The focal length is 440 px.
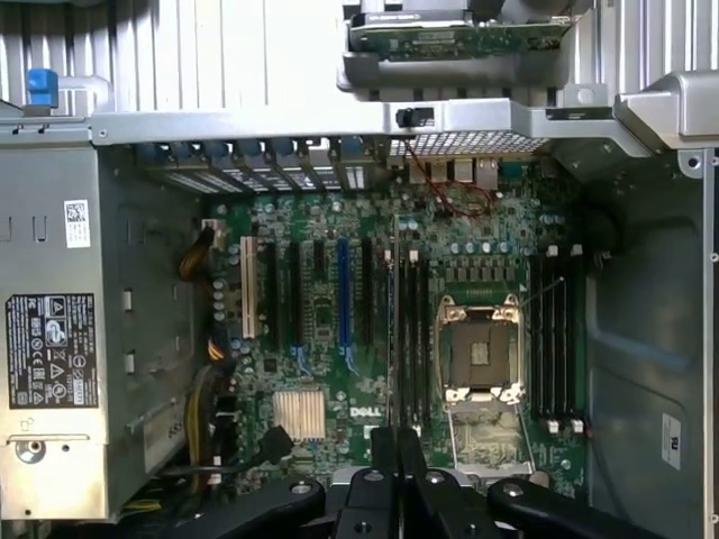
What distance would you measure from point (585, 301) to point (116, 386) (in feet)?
1.19

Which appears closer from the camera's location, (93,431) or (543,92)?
(93,431)

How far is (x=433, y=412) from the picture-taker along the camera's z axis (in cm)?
38.7

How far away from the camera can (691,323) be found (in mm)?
246

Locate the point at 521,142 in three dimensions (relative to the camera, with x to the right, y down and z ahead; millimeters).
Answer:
(116, -94, 313)

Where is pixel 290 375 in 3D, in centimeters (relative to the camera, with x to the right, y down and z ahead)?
(-6.0, 8.9, 39.0)

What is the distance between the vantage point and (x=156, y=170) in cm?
27.8

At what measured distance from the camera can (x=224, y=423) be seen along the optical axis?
376 millimetres

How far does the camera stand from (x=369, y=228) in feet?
1.26

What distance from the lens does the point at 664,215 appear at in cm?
26.9

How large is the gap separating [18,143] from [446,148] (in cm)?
26.5

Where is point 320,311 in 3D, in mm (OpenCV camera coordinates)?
(-33, 32, 388)

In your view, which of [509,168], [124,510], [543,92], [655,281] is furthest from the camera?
[543,92]

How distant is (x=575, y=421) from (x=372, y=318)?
0.19 meters

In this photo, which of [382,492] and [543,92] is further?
[543,92]

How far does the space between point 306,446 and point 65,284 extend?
0.24m

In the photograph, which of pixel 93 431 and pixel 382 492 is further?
pixel 93 431

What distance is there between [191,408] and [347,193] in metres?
0.21

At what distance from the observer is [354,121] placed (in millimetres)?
231

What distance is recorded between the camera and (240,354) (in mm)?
389

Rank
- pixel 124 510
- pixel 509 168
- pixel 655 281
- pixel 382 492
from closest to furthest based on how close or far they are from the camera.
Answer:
pixel 382 492 < pixel 655 281 < pixel 124 510 < pixel 509 168

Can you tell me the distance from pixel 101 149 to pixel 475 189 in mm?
278

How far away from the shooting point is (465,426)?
15.21 inches
